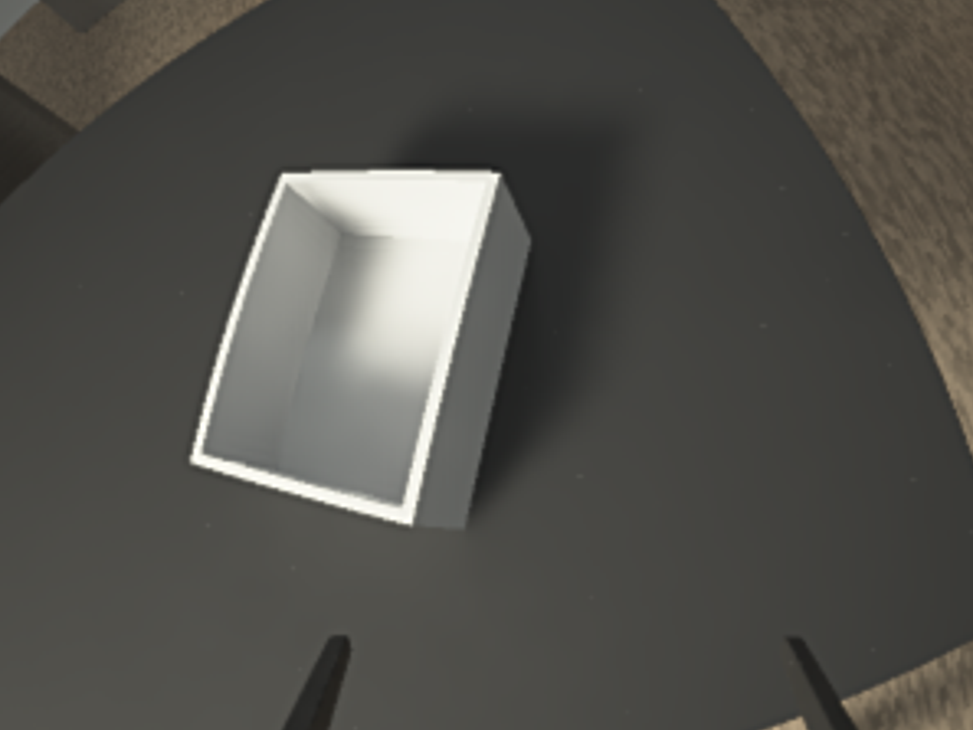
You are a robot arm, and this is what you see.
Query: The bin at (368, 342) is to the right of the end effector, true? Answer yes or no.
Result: no
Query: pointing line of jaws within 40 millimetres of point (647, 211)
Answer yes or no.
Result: no
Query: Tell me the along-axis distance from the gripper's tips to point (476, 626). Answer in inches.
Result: Something like 5.5 inches.
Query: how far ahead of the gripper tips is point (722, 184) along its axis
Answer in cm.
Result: 25.6 centimetres or so.
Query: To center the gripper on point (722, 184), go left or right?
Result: Going by the photo, right.
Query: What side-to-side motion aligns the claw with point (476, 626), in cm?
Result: 3.7 centimetres to the left to line up with point (476, 626).
